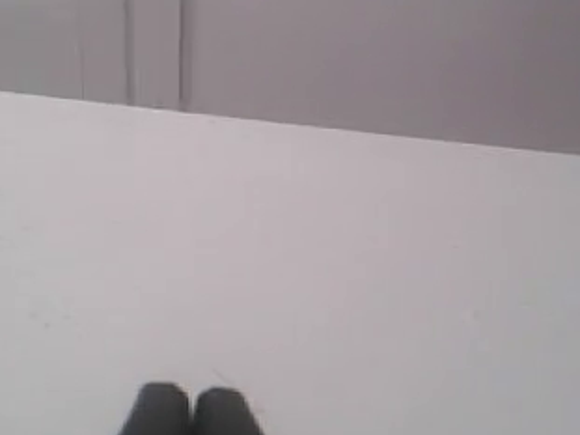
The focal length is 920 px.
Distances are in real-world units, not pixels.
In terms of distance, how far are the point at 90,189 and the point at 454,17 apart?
0.53 metres

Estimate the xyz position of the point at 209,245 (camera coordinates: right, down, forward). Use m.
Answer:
(-0.043, 0.015, 0.494)

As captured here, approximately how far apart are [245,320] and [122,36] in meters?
0.63

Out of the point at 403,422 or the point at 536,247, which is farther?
the point at 536,247

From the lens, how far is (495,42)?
3.146 feet

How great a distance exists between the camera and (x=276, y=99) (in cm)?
101.7

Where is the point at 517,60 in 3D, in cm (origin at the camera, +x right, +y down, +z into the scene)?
(22.9, -16.0, 96.8)

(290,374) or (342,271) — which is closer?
(290,374)

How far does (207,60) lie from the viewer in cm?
99.8

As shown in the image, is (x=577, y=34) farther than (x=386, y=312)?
Yes

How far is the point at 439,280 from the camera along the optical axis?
47.3 centimetres

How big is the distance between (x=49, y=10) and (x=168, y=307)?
0.64 metres

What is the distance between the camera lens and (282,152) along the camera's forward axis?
0.59m

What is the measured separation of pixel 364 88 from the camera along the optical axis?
100.0 cm

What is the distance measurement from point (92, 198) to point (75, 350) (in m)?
0.14

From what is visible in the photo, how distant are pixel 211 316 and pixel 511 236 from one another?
0.18 metres

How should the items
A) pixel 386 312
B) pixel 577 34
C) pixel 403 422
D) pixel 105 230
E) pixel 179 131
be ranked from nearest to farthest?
pixel 403 422 < pixel 386 312 < pixel 105 230 < pixel 179 131 < pixel 577 34

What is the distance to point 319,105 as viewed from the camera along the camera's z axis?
3.330 ft

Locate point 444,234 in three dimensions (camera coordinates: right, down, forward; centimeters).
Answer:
(8.3, 0.9, 51.2)

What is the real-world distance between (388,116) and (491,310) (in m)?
0.58

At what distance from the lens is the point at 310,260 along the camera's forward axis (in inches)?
19.13

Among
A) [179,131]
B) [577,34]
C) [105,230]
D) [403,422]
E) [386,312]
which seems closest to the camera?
[403,422]

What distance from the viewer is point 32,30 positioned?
3.283 feet
